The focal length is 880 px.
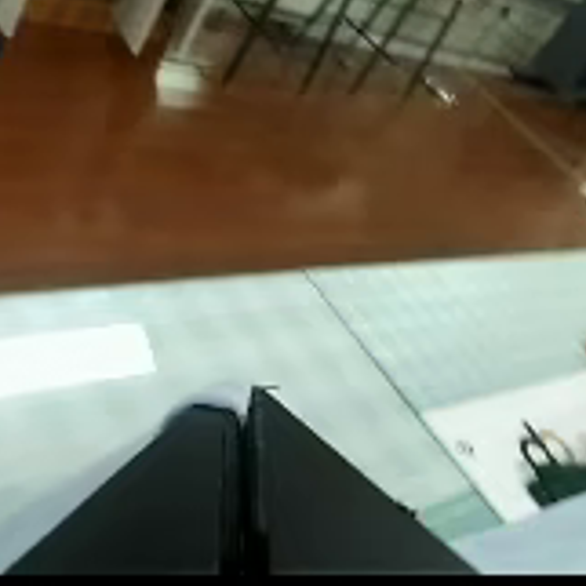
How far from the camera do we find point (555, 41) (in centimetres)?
544.1

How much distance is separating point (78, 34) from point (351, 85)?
162.9 centimetres

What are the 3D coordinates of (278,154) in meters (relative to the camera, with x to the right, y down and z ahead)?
(-0.060, -0.569, 3.588)

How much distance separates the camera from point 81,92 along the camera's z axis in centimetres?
315.4

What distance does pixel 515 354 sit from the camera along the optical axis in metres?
1.35

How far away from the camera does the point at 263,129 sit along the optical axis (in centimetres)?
369.4

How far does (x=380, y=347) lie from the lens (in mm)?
1162

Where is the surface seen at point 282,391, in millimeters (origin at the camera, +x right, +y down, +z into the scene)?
(-12, 111, 990)

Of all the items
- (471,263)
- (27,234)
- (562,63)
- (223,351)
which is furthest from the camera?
(562,63)

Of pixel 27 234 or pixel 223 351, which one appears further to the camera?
pixel 27 234

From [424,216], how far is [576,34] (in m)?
2.27

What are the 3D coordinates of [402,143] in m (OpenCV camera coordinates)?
(0.542, -0.743, 4.369)

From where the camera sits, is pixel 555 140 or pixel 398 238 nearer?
pixel 398 238

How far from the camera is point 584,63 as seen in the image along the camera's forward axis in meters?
5.41

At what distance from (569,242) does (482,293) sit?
325.8cm

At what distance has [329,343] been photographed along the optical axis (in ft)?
3.62

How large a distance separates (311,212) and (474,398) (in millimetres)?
2213

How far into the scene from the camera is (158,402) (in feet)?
2.87

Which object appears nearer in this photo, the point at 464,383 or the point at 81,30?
the point at 464,383

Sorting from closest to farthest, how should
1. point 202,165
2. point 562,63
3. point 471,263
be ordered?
point 471,263
point 202,165
point 562,63

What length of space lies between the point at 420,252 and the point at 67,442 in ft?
9.51

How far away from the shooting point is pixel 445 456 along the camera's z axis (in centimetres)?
106.1

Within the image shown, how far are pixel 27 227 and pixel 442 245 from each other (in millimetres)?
1883
